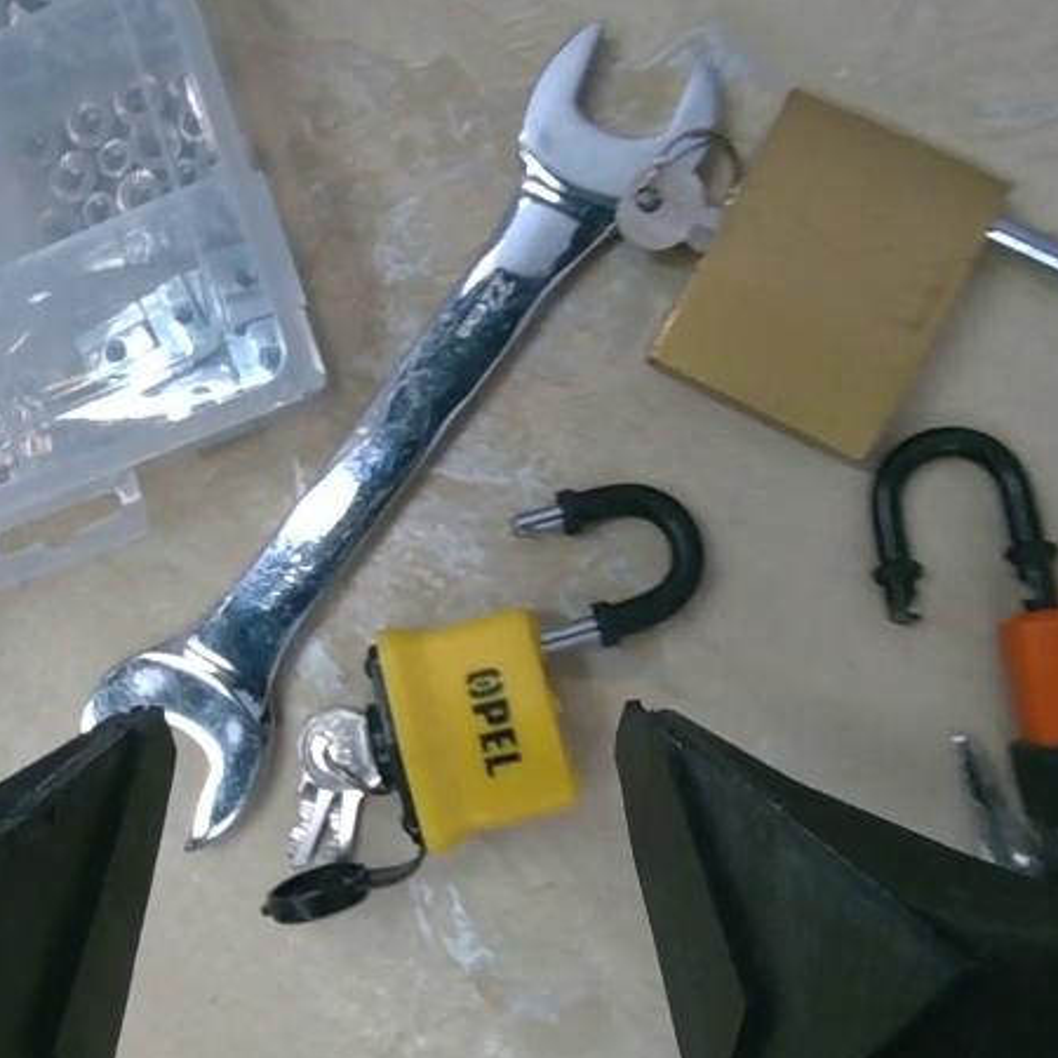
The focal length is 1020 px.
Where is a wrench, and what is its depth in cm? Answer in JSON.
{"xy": [201, 675], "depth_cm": 24.9}
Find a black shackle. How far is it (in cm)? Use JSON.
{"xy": [967, 445], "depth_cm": 22.0}
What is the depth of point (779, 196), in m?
0.221
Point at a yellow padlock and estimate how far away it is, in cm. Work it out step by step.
Pixel: (469, 753)
Edges: (371, 649), (575, 766)
Size in the image = sqrt((575 - 371)**2 + (766 - 649)**2) = 235 px
Real size ~ 5.0 cm
Distance = focal length * real size / size in the image = 1020 * 5.0 / 235 = 21.7 cm
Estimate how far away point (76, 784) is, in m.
0.125
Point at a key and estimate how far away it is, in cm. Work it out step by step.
Pixel: (671, 217)
Edges: (617, 208), (718, 208)
Size in the image = 718 - 617 = 101 px
Real size ~ 2.2 cm
Distance = focal length * real size / size in the image = 1020 * 2.2 / 101 = 22.2 cm
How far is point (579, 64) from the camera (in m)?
0.238
